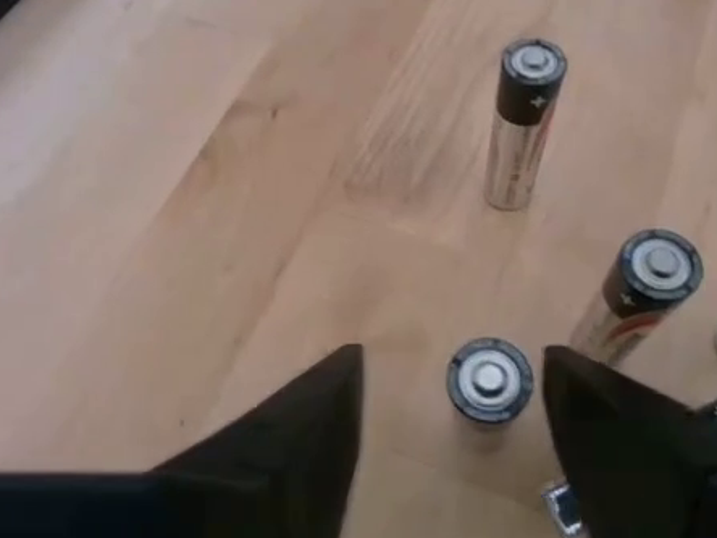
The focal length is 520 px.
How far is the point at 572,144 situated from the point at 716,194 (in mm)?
45

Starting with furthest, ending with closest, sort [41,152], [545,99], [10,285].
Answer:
[41,152], [10,285], [545,99]

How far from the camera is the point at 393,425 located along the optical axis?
13.3 cm

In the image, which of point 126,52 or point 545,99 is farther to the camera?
point 126,52

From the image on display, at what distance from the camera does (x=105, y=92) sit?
205mm

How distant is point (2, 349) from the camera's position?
0.536ft

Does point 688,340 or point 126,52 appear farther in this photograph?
point 126,52

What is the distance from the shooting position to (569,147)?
160mm

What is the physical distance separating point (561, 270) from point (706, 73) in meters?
0.091

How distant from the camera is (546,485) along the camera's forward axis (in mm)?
120

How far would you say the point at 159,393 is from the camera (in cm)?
14.8

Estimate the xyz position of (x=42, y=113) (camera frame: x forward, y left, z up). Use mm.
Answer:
(205, 115, 57)

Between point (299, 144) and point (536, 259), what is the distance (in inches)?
3.42

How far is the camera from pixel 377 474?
12.9 cm

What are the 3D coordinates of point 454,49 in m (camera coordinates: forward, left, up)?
(0.187, -0.035, 0.079)

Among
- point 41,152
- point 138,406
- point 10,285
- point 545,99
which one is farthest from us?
point 41,152

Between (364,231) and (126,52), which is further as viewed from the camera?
(126,52)

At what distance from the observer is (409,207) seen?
0.527 ft

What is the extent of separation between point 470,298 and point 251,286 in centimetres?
6.4

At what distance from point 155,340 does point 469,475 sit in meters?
0.095

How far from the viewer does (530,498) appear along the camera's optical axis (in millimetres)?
119

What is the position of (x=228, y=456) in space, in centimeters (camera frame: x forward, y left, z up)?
(6.1, 1.5, -2.1)

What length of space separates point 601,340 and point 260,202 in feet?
0.362
